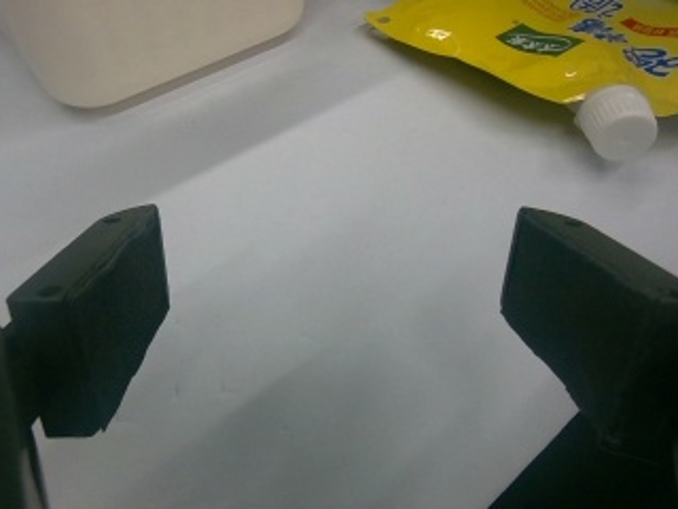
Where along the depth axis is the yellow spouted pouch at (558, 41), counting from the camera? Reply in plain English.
Looking through the camera, the yellow spouted pouch at (558, 41) is about 21.0 cm away.
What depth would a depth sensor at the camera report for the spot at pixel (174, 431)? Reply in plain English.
Seen from the camera, the spot at pixel (174, 431) lies at a depth of 11.5 cm.
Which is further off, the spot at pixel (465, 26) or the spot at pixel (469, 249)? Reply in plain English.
Between the spot at pixel (465, 26) and the spot at pixel (469, 249), the one lying at greater depth is the spot at pixel (465, 26).
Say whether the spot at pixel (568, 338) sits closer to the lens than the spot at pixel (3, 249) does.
yes
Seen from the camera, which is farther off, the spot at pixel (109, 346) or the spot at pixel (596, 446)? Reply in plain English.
Measured from the camera, the farther of the spot at pixel (109, 346) and the spot at pixel (596, 446) is the spot at pixel (596, 446).
